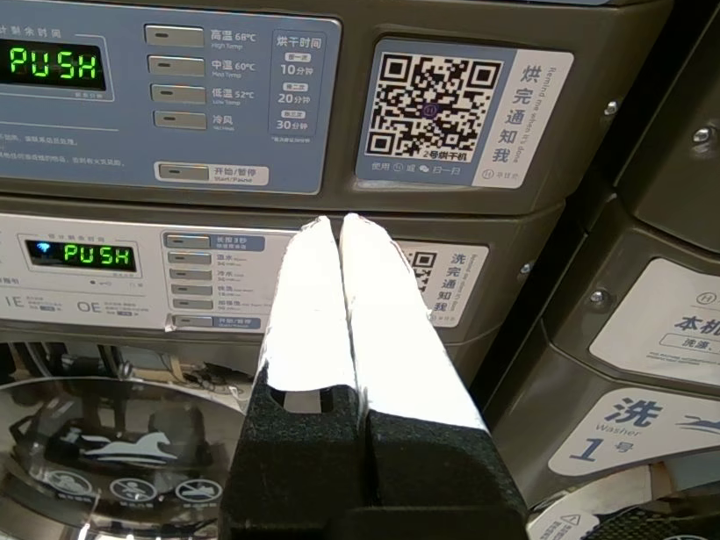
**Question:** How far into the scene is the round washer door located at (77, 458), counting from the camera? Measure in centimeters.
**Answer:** I'd estimate 59.6 centimeters.

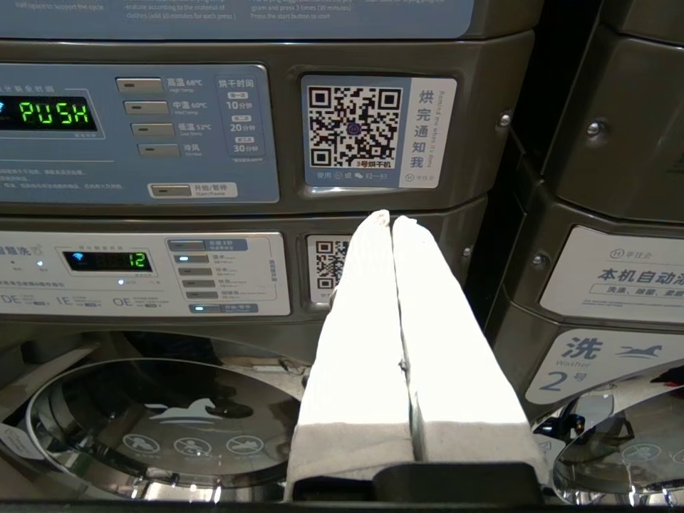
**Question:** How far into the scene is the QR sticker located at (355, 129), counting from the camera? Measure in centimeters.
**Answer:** I'd estimate 32.3 centimeters.

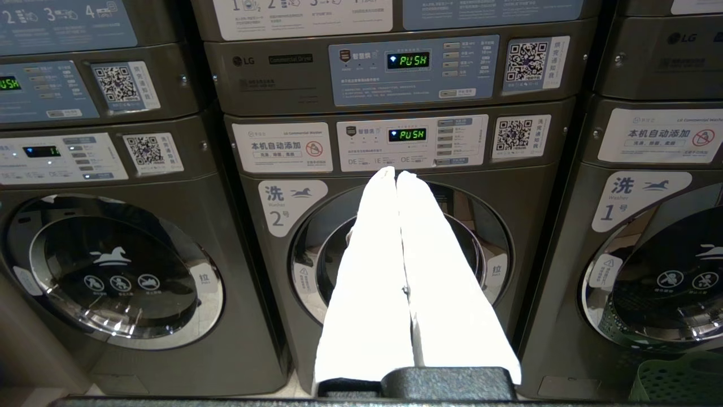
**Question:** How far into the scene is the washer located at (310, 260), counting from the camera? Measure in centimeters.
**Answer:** I'd estimate 90.2 centimeters.

